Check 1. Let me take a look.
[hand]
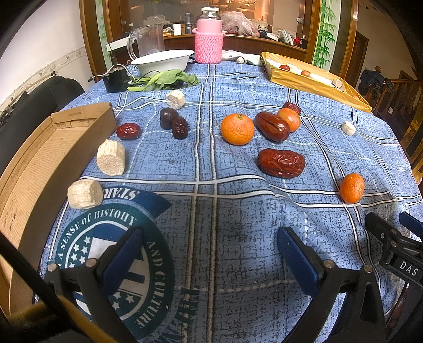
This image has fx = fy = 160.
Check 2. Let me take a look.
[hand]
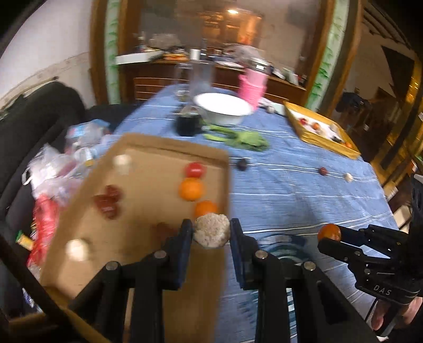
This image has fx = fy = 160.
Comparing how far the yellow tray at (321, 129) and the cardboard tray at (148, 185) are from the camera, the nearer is the cardboard tray.
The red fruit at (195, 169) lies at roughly 248 mm from the camera.
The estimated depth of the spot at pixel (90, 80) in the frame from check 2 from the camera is 860 mm.
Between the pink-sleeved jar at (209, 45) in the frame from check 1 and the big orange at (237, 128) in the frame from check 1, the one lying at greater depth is the pink-sleeved jar.
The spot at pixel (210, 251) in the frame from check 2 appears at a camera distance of 191 mm.
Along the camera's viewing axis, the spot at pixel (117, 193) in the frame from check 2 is 200 mm out.
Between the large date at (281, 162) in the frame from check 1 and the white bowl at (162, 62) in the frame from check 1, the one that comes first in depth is the large date.
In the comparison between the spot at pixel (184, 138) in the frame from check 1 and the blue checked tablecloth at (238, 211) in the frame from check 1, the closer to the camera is the blue checked tablecloth at (238, 211) in the frame from check 1.
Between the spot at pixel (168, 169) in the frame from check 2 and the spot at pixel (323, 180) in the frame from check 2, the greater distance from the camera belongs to the spot at pixel (323, 180) in the frame from check 2.
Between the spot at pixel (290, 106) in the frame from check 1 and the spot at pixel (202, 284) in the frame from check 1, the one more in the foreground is the spot at pixel (202, 284) in the frame from check 1.
